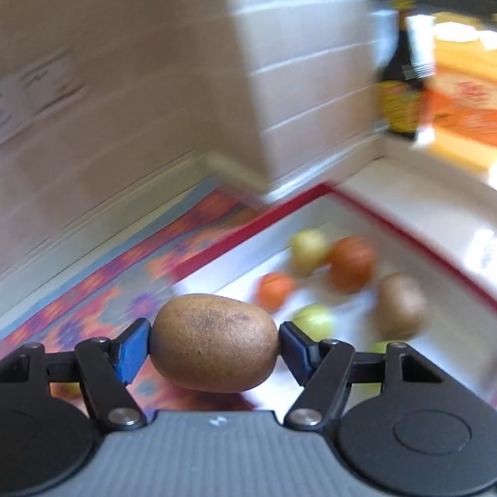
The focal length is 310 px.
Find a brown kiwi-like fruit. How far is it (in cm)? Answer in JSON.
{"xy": [209, 342], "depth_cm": 11.8}
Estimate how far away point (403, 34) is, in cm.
31.9
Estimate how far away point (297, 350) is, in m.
0.10
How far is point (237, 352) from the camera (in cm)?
11.7
